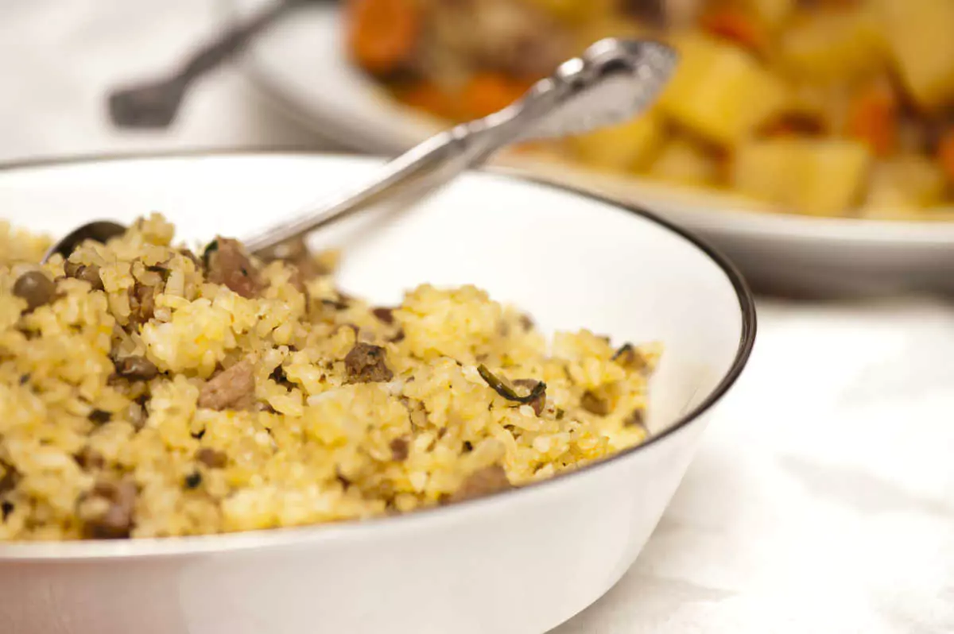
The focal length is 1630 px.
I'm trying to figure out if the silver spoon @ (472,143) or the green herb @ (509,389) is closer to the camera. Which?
The green herb
